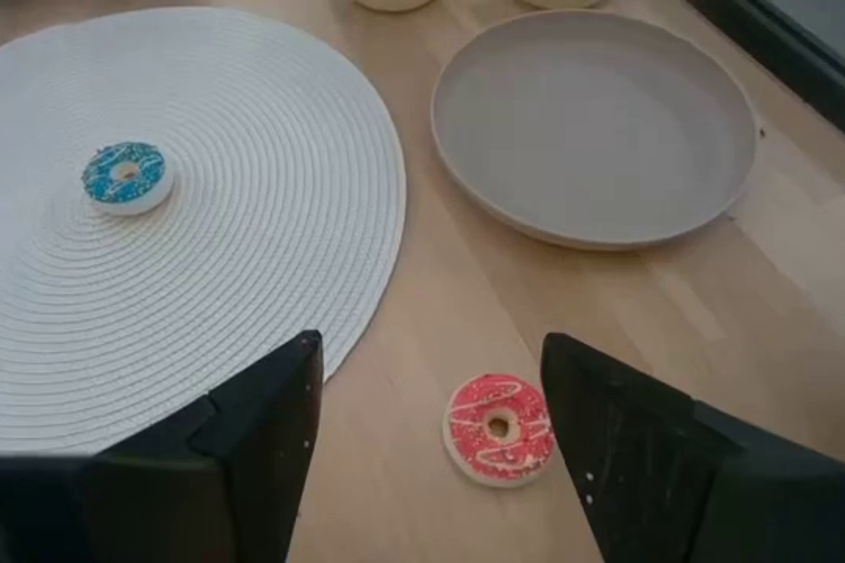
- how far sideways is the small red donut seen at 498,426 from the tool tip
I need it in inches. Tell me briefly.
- Looks like 1.5 inches right.
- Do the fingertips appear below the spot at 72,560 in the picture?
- No.
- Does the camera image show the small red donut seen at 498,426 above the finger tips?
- No.
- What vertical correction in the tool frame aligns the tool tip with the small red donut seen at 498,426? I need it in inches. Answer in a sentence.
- Go 3.2 inches down.
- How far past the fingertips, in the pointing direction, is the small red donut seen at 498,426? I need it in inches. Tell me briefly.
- Around 3.6 inches to go.
